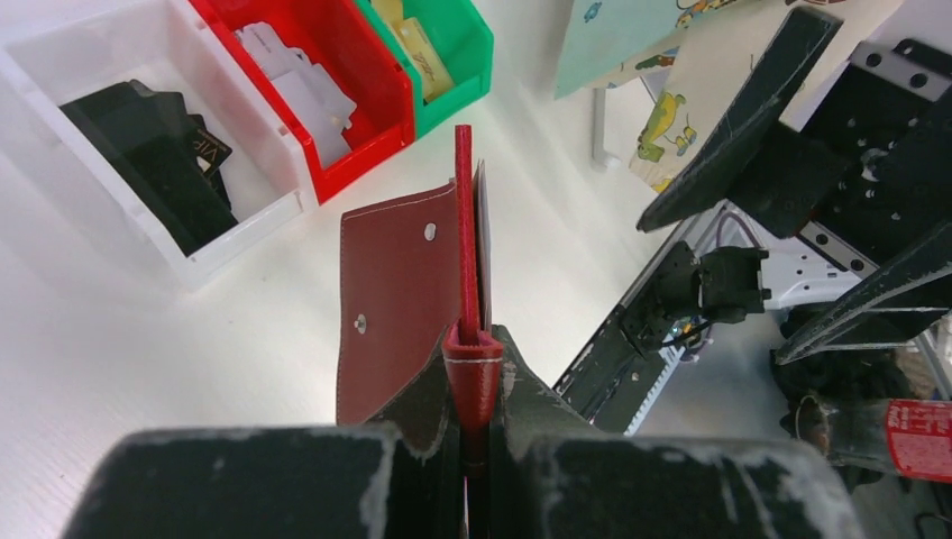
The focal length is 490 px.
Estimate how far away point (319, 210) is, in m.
0.441
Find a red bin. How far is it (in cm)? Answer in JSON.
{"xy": [322, 27], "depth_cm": 43.9}
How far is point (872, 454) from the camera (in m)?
0.697
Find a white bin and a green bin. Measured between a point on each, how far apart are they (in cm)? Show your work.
White bin: at (117, 42), depth ≈ 33.7 cm
Green bin: at (467, 39), depth ≈ 50.1 cm
Difference across the image ≈ 25.3 cm
Depth difference = 50.1 - 33.7 = 16.4 cm
Straight-line distance = √(difference across the image² + depth difference²) = √(25.3² + 16.4²) = 30.2 cm
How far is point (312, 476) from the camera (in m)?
0.032
